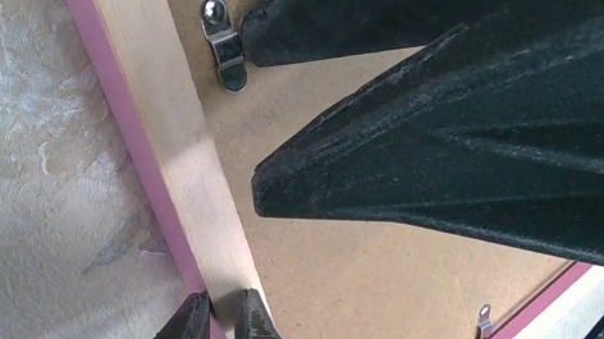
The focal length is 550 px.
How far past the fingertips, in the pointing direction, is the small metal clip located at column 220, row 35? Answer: 4.6 centimetres
